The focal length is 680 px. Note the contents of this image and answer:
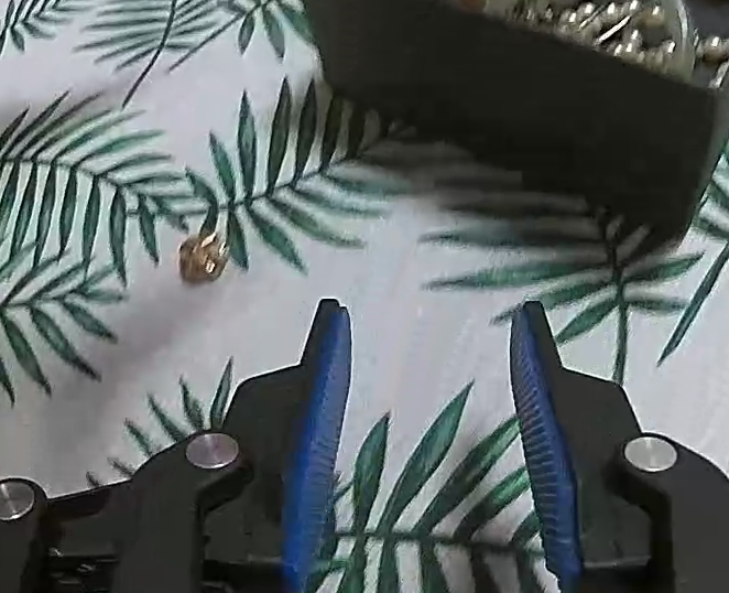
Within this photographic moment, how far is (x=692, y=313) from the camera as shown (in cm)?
15.8

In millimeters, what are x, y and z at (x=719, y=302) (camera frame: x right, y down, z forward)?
(90, 5, 157)

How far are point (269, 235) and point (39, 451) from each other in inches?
3.70

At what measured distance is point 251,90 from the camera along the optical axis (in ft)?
0.762

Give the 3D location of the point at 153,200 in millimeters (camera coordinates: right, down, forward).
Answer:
(-69, -29, 214)

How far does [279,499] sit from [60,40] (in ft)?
0.915

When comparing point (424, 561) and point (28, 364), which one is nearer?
point (424, 561)

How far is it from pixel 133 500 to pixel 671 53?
0.180 m

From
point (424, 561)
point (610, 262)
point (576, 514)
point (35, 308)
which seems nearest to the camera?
point (576, 514)

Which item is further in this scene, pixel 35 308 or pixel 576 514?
pixel 35 308

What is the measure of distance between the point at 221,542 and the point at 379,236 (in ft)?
0.423

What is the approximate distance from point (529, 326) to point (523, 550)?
58 millimetres

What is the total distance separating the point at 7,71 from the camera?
27.7cm

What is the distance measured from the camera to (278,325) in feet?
0.596

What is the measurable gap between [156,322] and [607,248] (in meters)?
0.127

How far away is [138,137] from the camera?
0.232 m

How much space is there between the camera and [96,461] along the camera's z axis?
0.171 m

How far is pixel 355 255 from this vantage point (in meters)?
0.188

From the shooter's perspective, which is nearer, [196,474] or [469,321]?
[196,474]

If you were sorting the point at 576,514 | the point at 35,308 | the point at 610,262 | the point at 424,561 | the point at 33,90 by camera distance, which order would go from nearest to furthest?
the point at 576,514 → the point at 424,561 → the point at 610,262 → the point at 35,308 → the point at 33,90

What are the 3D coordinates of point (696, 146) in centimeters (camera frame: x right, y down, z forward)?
(7.4, -3.1, 13.6)

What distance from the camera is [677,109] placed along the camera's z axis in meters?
0.131

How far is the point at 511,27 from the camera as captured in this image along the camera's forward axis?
143 millimetres
